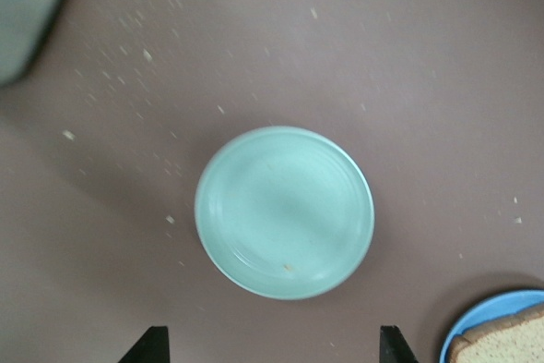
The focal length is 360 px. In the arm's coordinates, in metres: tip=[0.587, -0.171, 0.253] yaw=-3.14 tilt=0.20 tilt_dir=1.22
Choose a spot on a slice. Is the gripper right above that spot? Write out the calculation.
Slice: at (517, 351)
Going straight down, the gripper lands at: (303, 191)
Gap right in the picture: about 0.255 m
Gap up in the picture: about -0.192 m
Picture right, in the arm's axes = (cos(yaw), sin(yaw)) = (cos(-3.14), sin(-3.14)) = (-1.000, -0.002)
Picture up, in the arm's axes = (-sin(yaw), cos(yaw)) = (0.002, -1.000)
Move = gap right * picture right + gap up * picture up = 0.255 * (-1.000, -0.002) + (-0.192) * (0.002, -1.000) = (-0.255, 0.191) m
Target = tip + move = (0.587, -0.171) + (-0.255, 0.191) = (0.332, 0.020) m
Length of the move = sqrt((-0.255)^2 + 0.191^2) = 0.319 m
Lined up (within 0.02 m)? 0.319 >= 0.02, so no
